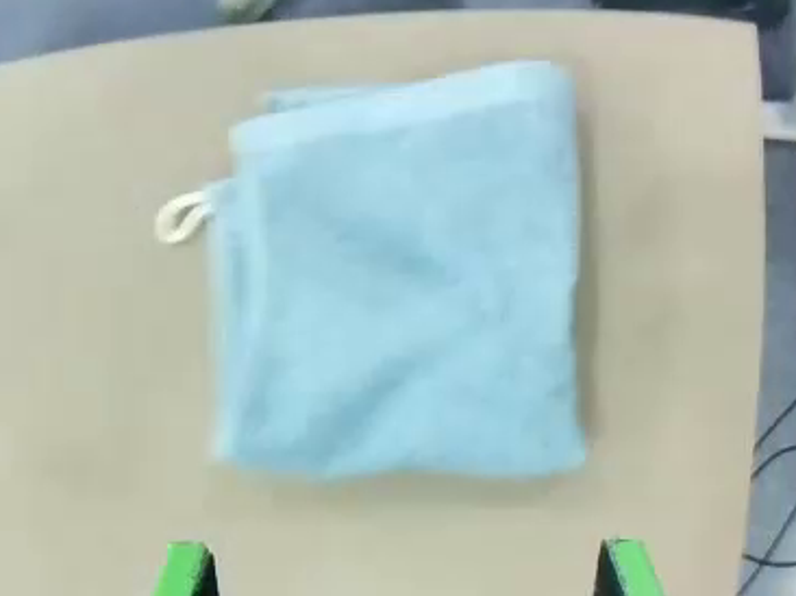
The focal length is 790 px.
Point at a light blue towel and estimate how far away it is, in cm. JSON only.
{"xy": [399, 225], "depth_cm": 35.2}
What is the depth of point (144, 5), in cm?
146.3
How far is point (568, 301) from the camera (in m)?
0.33
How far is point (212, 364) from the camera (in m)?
0.41
